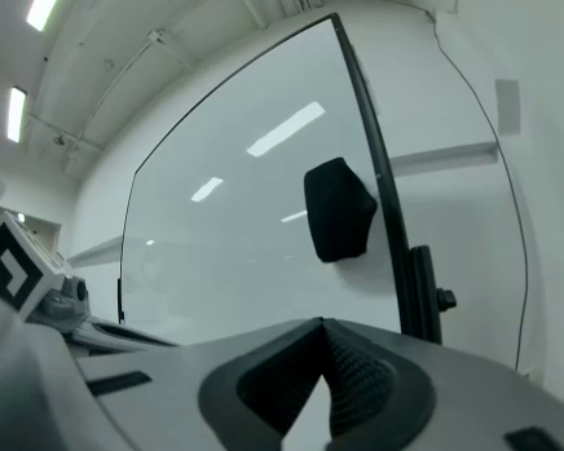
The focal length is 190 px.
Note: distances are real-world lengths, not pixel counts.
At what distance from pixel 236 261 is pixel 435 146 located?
0.666 m

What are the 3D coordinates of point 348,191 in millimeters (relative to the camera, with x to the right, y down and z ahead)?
(64, -33, 179)

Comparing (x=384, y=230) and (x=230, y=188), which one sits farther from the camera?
(x=230, y=188)

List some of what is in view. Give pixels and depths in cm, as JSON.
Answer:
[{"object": "eraser", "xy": [338, 209], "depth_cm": 18.3}]

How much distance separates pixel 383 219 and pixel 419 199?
0.474 m

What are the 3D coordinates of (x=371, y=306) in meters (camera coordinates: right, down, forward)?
(0.092, 0.088, 0.182)

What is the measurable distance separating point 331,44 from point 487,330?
857 millimetres

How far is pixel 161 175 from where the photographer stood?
0.660 m

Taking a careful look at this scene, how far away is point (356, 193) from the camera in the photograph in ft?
0.579

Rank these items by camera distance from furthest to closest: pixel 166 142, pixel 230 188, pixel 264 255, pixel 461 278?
1. pixel 166 142
2. pixel 461 278
3. pixel 230 188
4. pixel 264 255

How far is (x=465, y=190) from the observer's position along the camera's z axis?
44.7 cm

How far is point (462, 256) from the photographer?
0.423 meters

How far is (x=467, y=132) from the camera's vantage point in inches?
16.70

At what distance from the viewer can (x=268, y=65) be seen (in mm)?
410

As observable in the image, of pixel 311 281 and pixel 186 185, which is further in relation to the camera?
pixel 186 185

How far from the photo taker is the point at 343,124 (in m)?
0.245

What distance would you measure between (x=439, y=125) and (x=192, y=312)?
888 millimetres

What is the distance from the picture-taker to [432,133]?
1.606 ft
